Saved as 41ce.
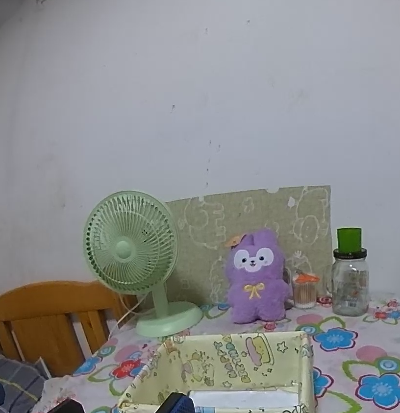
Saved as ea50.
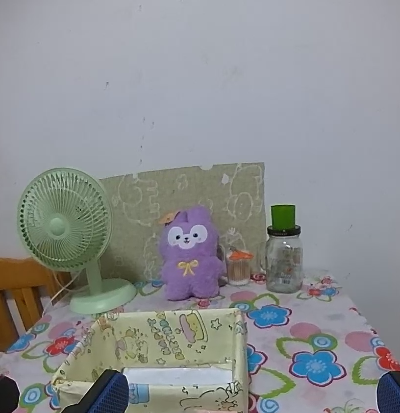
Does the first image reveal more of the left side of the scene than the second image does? Yes
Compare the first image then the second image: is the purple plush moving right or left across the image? Left
